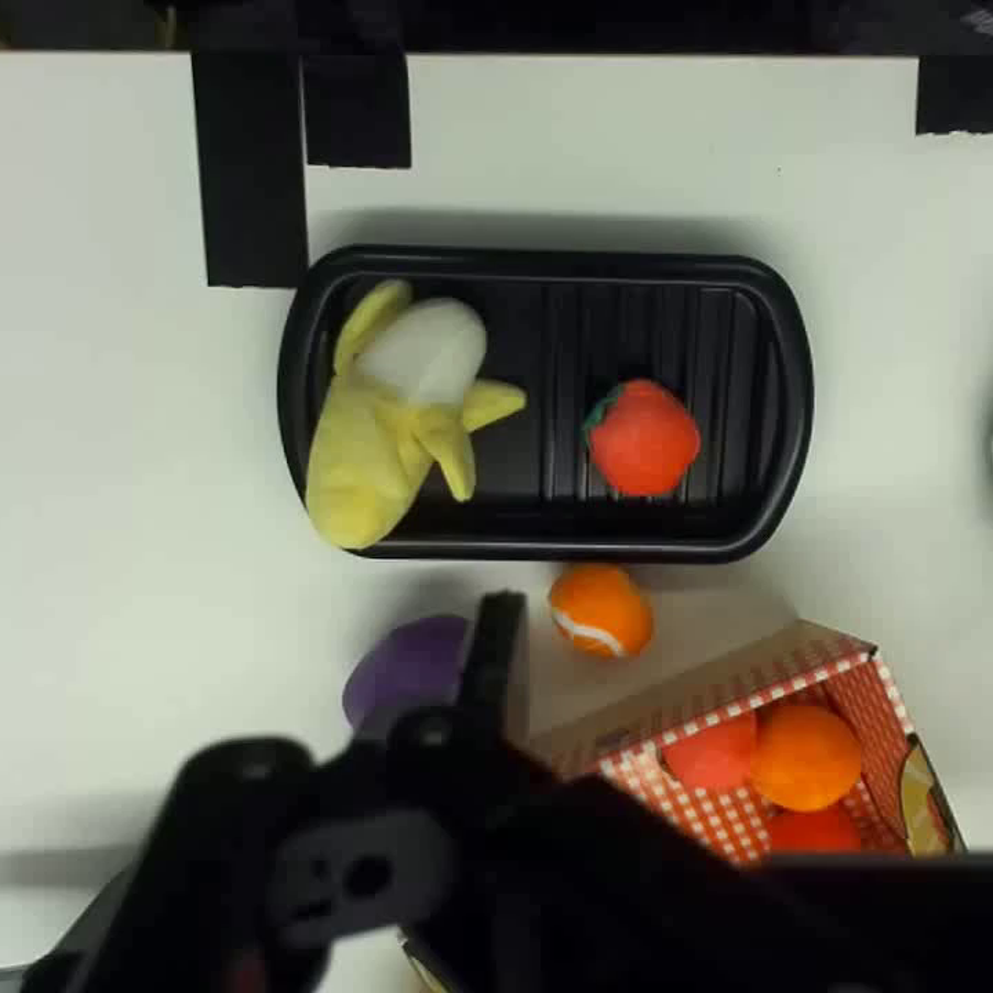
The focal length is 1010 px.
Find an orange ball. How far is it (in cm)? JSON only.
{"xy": [807, 746], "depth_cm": 51.8}
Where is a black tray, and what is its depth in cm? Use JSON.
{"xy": [604, 319], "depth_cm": 49.8}
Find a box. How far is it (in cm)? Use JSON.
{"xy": [807, 664], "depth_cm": 47.1}
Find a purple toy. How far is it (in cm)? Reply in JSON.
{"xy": [408, 670], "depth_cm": 49.4}
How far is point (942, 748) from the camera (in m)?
0.58
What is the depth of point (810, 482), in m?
0.53
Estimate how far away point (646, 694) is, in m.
0.55
